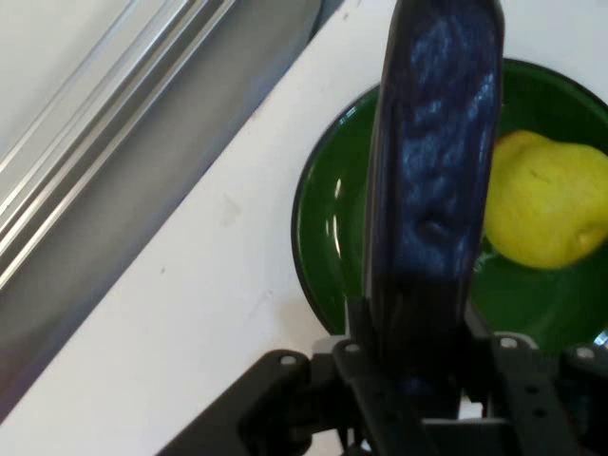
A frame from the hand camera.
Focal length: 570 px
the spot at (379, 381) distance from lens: 115 millimeters.
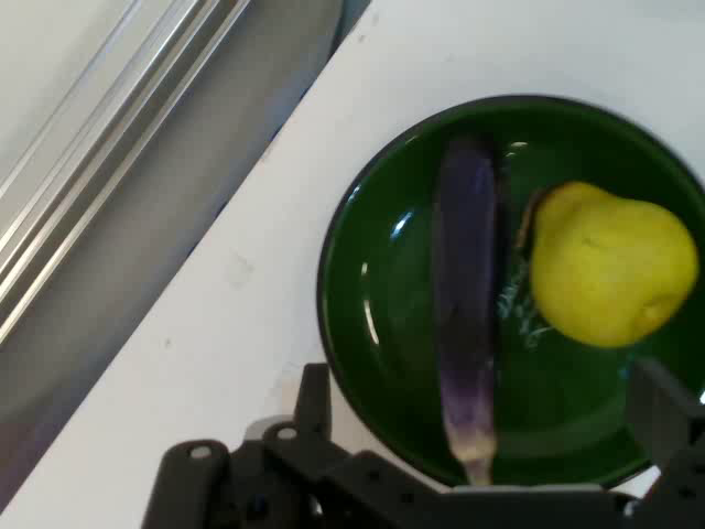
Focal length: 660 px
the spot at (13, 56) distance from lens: 486 millimeters.
